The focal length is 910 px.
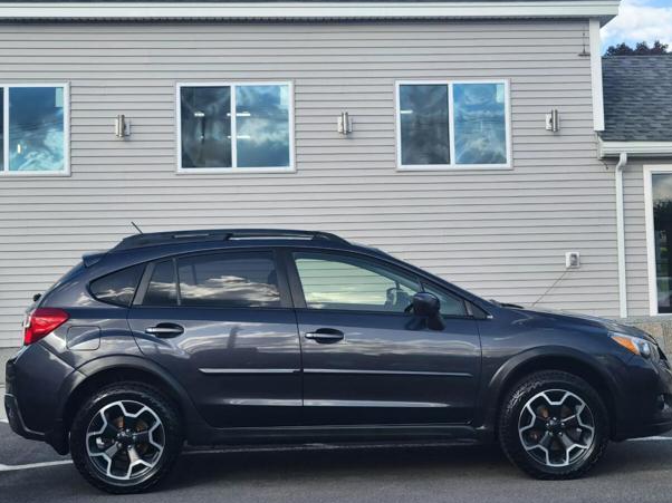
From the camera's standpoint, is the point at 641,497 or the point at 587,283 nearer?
the point at 641,497

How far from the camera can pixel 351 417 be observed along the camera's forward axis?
595 centimetres

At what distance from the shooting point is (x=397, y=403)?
596cm

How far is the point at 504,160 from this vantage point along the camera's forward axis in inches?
499

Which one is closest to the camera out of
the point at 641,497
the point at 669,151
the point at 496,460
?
the point at 641,497

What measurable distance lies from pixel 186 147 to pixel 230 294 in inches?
265

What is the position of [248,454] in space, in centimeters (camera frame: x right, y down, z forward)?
(-70, 162, 729)

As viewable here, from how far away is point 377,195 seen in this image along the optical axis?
1252cm

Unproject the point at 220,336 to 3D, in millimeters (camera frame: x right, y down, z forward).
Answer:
(-747, 548, 5908)

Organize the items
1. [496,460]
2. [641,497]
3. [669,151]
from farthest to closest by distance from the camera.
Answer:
[669,151] → [496,460] → [641,497]

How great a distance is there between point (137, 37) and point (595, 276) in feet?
23.3

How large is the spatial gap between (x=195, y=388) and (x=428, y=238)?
707cm

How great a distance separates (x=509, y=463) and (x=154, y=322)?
2.78 metres

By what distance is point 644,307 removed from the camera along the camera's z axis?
1258 cm

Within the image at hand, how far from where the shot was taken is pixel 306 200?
1246 cm

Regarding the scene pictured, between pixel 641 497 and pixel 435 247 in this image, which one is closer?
pixel 641 497

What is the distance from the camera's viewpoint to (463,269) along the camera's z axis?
41.0 feet

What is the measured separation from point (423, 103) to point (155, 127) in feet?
12.1

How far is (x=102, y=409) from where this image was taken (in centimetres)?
581

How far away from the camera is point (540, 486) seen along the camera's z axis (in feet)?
19.5

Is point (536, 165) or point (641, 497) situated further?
point (536, 165)

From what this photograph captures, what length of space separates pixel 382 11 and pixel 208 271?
7364 millimetres

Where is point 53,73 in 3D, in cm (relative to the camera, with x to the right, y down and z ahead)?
(-385, -243, 1242)
